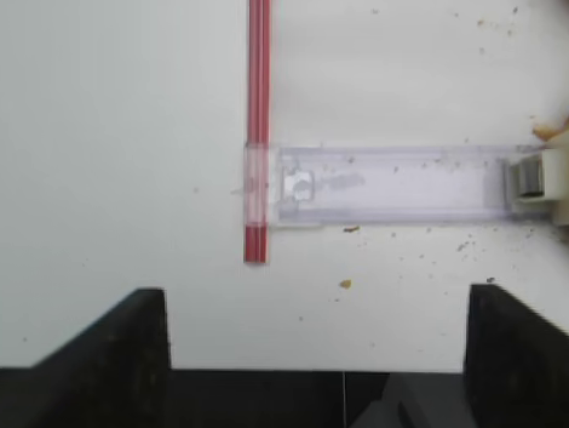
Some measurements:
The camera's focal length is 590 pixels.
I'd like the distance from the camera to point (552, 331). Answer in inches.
3.7 in.
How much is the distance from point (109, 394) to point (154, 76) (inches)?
8.6 in.
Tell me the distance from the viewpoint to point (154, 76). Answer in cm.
28.8 cm.
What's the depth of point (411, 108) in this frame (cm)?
27.8 cm.
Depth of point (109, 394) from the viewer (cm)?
9.3 cm.
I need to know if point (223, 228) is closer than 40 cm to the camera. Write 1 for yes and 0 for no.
1
